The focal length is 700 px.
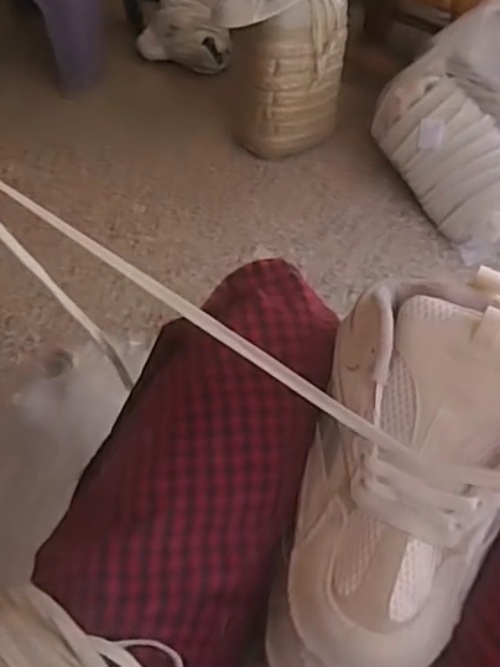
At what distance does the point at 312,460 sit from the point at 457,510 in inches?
3.40

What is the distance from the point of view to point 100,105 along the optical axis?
1473mm

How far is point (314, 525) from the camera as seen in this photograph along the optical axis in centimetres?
38.1

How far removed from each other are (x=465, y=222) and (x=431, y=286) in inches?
34.29

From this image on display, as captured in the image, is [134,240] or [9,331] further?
[134,240]

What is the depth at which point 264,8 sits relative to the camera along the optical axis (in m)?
1.150

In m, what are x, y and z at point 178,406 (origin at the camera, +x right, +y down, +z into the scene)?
(-0.040, 0.040, 0.397)

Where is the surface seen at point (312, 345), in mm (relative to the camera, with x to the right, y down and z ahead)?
(37, 7, 414)

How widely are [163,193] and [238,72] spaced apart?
17.35 inches

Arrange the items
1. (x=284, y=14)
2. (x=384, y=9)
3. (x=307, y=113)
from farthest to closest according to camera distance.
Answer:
1. (x=384, y=9)
2. (x=307, y=113)
3. (x=284, y=14)

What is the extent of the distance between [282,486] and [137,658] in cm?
11.0

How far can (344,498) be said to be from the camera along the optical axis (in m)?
0.367

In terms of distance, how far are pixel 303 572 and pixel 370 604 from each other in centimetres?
4.2

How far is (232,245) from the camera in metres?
1.196

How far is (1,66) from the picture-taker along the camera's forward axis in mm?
1474

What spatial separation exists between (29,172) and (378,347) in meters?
1.097

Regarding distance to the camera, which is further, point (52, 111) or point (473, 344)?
point (52, 111)

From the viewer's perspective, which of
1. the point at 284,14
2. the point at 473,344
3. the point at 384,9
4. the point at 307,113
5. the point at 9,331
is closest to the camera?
the point at 473,344

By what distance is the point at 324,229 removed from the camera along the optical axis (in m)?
1.226

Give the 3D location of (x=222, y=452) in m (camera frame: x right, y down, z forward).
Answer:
(-0.015, 0.063, 0.381)

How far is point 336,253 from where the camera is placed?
1.193m

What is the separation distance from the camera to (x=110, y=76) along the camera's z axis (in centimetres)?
156.5

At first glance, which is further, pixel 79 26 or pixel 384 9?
pixel 384 9
